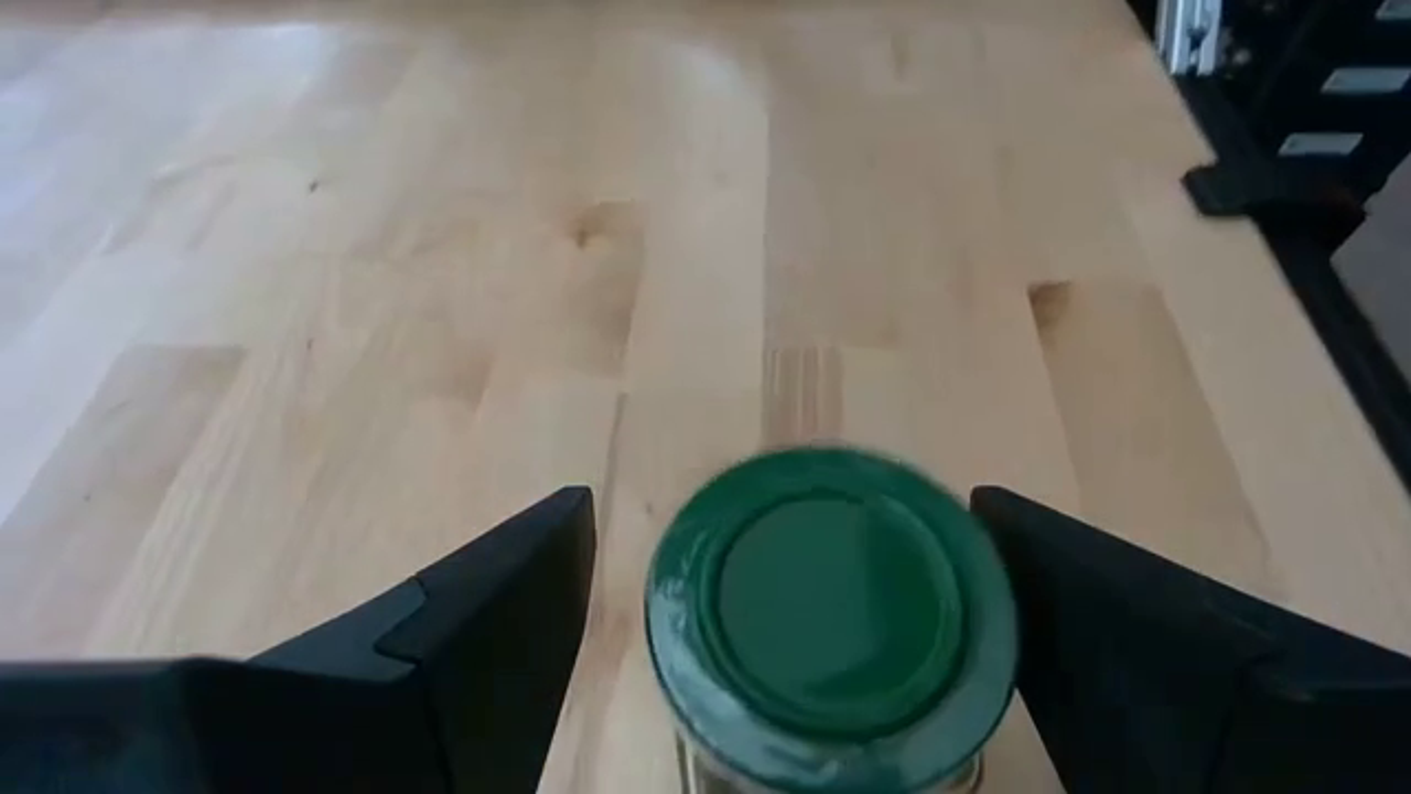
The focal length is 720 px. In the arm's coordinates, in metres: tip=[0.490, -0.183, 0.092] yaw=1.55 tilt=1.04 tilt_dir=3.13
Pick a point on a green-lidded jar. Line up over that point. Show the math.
Green-lidded jar: pixel (834, 640)
Spot straight below the gripper: (777, 529)
Offset right in the image: about 0.004 m
Offset up in the image: about -0.024 m
Image right, in the arm's axes = (cos(yaw), sin(yaw)) = (cos(1.55), sin(1.55)) = (0.021, 1.000)
Image up, in the arm's axes = (-sin(yaw), cos(yaw)) = (-1.000, 0.021)
Move = offset right * image right + offset up * image up = 0.004 * (0.021, 1.000) + (-0.024) * (-1.000, 0.021) = (0.024, 0.003) m
Target = tip + move = (0.490, -0.183) + (0.024, 0.003) = (0.514, -0.180) m
Distance to move = sqrt(0.024^2 + 0.003^2) = 0.024 m
Lined up already (within 0.02 m)? 0.024 >= 0.02, so no
